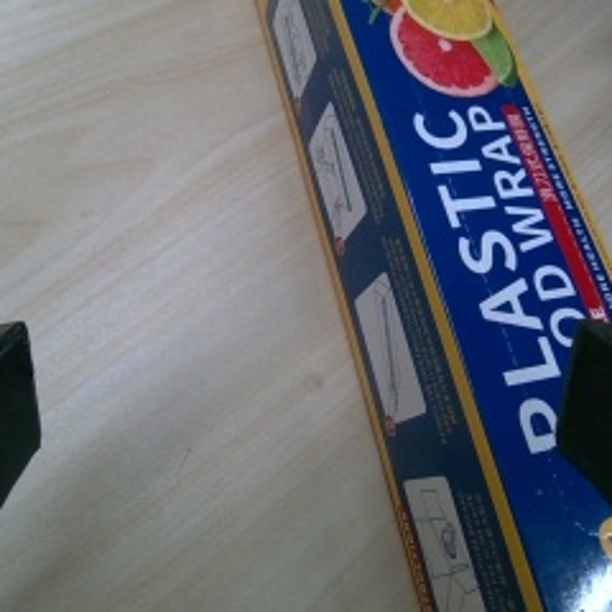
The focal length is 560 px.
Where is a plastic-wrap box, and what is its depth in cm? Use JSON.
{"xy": [473, 274], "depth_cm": 12.2}
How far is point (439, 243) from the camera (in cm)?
12.4
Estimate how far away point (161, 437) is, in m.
0.149
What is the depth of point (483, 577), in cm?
11.6
